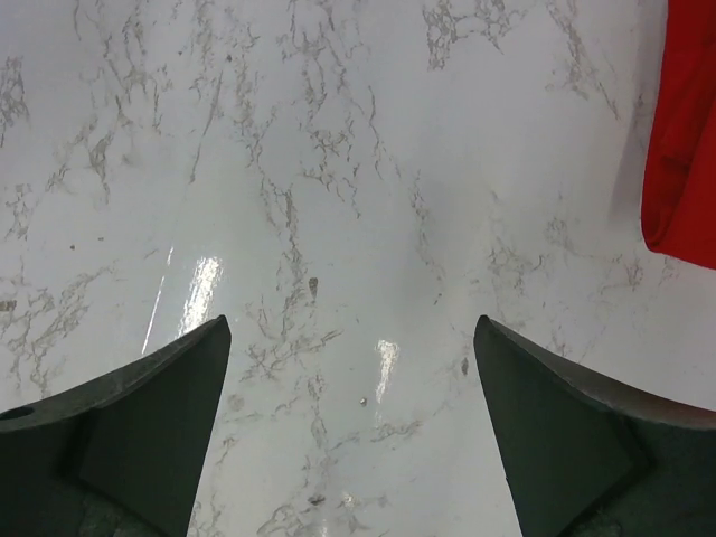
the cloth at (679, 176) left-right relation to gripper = Right.
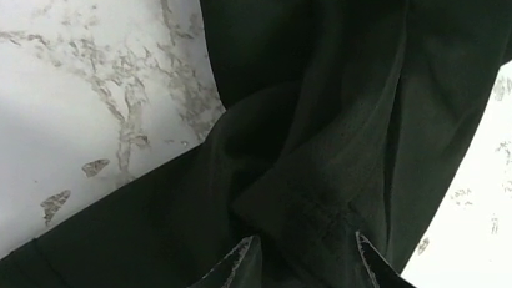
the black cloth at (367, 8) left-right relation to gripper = Right.
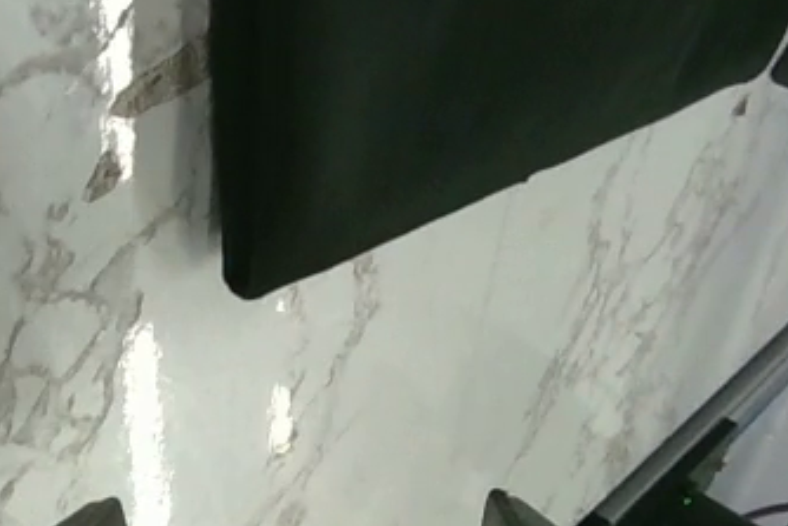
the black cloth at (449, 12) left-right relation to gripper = Right.
